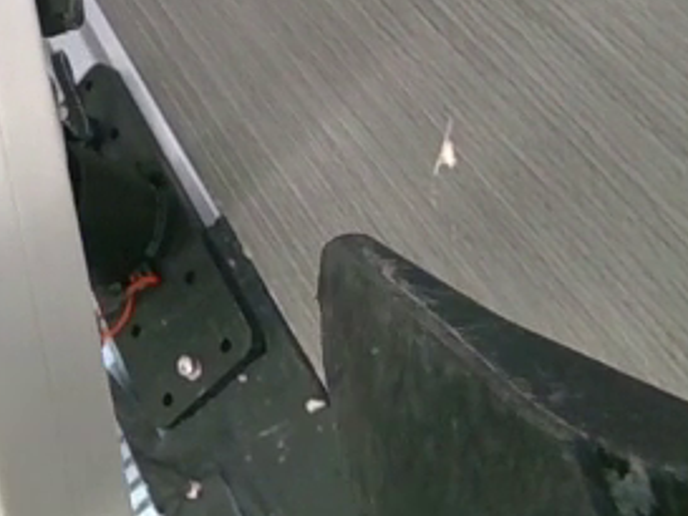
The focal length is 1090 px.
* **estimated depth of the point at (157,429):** 0.503 meters
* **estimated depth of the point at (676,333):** 0.398 meters
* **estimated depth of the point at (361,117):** 0.485 meters
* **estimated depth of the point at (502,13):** 0.456 meters
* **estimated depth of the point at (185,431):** 0.500 meters
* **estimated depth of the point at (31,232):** 0.139 meters
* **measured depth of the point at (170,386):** 0.503 meters
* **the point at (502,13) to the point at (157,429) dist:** 0.234 meters
